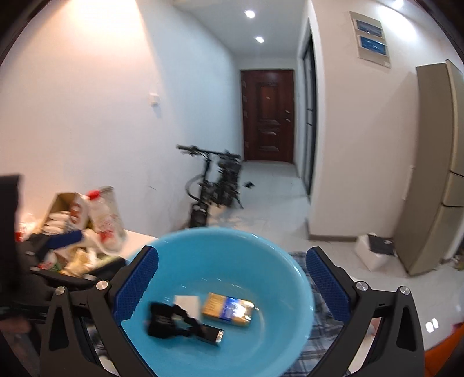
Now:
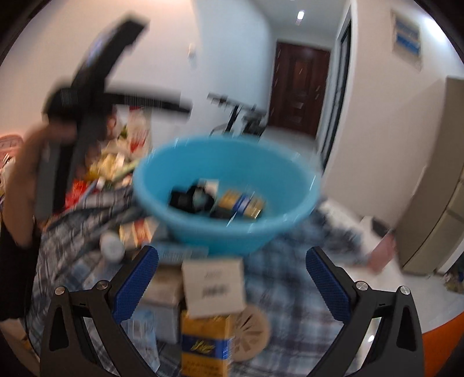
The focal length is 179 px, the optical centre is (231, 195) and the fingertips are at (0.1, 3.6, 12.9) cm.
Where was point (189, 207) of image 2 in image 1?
[170, 328]
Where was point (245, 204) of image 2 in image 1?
[233, 309]
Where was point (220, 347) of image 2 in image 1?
out of view
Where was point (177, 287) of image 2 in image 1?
out of view
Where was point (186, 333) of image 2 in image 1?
out of view
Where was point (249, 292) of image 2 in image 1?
out of view
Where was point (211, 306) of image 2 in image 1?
out of view
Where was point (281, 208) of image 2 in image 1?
[274, 308]
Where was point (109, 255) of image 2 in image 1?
out of view
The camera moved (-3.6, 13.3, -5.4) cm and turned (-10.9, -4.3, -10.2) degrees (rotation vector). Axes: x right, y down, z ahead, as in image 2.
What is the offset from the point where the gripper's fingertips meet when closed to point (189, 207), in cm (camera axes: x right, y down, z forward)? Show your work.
In image 1: (170, 328)
Lens distortion: too large to triangulate
Depth by eye: about 31.7 cm
Right of the camera: about -7.7 cm
Down from the camera: about 2.2 cm
From the fingertips = (right, down, depth) - fingertips = (-7.7, 2.2, 31.7) - (0.1, 3.6, 12.9) = (-7.8, -1.4, 18.8) cm
Between the fingers? no
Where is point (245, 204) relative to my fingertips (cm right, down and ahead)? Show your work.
In image 1: (233, 309)
Lens distortion: too large to triangulate
Depth by eye: about 35.6 cm
Right of the camera = (x - centre x) * depth / focal length = (245 - 231) * 35.6 / 179 = 2.8 cm
Down from the camera = (y - centre y) * depth / focal length = (204 - 195) * 35.6 / 179 = 1.8 cm
From the fingertips = (right, down, depth) - fingertips = (2.8, 1.8, 35.6) - (0.1, 3.6, 12.9) = (2.7, -1.8, 22.7) cm
Between the fingers? no
